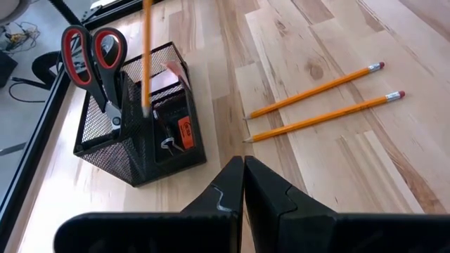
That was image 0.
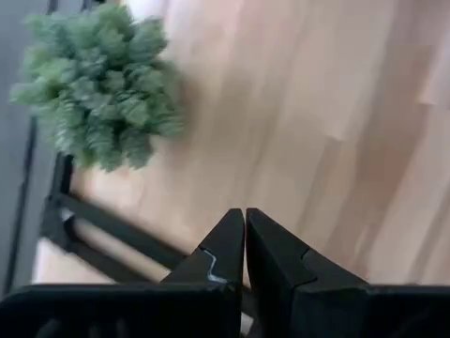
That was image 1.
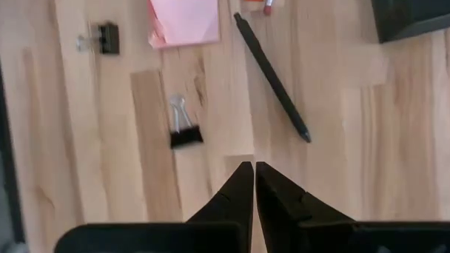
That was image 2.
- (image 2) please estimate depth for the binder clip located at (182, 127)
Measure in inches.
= 10.3
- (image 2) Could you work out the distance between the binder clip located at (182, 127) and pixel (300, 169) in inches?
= 5.1
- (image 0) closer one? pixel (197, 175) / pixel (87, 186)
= pixel (197, 175)
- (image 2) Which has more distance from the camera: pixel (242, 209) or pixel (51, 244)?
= pixel (51, 244)
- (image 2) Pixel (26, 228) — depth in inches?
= 12.7
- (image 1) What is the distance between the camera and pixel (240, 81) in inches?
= 12.4
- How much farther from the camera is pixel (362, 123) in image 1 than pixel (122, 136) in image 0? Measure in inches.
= 1.6
